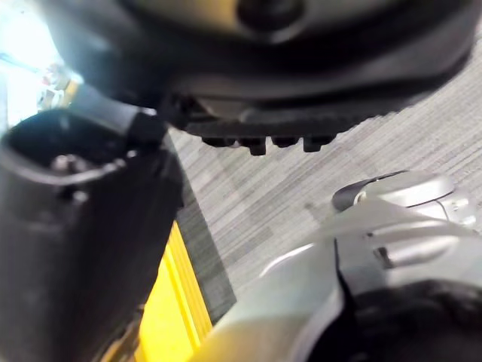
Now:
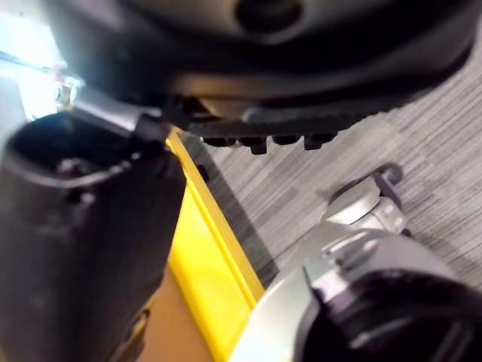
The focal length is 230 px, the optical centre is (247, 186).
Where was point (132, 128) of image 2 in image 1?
moved
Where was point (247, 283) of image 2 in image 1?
[202, 337]
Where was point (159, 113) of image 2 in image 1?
on the gripper
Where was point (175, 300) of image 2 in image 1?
hidden
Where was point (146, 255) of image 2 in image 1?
on the gripper
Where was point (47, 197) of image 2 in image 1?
on the gripper
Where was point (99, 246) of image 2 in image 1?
on the gripper
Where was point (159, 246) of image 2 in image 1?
on the gripper
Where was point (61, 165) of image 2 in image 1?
on the gripper
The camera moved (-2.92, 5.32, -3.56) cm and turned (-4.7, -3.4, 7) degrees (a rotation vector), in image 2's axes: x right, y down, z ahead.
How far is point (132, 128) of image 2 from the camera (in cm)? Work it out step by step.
Same point in image 1: it moved, so can't triangulate
Depth ≈ 4.8 cm
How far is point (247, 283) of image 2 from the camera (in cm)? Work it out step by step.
Same point in image 1: (202, 337)
Lens distortion: small
With the camera's turn undone = (202, 337) rotated by (4.7, 3.4, -7) degrees = (234, 314)
Disparity in y = 314 - 283 = 31 px
Pixels from centre = 314 - 186 = 128 px
Depth = (focal length * move down - pixels from centre * move ahead) / disparity = (230 * 5.32 - 128 * (-3.56)) / 31 = (1223.6 - (-455.68)) / 31 = 1679.28 / 31 = 54.2 cm
